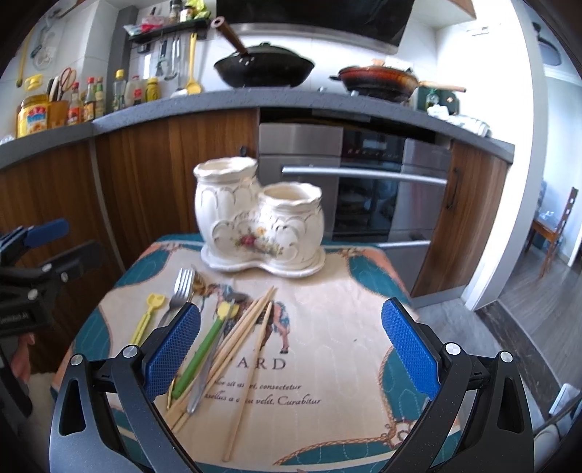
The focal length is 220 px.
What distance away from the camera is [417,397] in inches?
5.82

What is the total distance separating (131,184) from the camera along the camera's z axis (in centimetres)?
47.2

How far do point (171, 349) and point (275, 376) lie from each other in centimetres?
14.1

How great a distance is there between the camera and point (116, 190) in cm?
47.0

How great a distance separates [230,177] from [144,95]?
94.4 centimetres

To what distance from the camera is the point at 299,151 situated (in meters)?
0.506

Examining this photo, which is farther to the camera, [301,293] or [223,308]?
[301,293]

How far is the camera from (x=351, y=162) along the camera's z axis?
0.534 m

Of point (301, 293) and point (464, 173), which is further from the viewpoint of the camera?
point (464, 173)

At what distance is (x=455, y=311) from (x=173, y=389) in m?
1.197

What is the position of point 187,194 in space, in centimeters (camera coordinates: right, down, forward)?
(-26.2, -11.7, 51.5)

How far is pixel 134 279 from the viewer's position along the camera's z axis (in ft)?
0.928

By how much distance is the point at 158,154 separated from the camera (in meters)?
0.452

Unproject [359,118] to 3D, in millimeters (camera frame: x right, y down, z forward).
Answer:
(203, -362, 576)

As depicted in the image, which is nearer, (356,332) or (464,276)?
(356,332)

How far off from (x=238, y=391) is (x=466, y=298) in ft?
4.047

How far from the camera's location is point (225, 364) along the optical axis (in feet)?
0.623

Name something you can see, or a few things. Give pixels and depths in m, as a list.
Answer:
- steel fork (180, 291): 0.277 m
- yellow plastic utensil (147, 317): 0.224 m
- cloth (327, 328): 0.237 m
- cream two-cup ceramic holder (258, 229): 0.273 m
- oven (382, 197): 0.593 m
- green-handled utensil (204, 349): 0.201 m
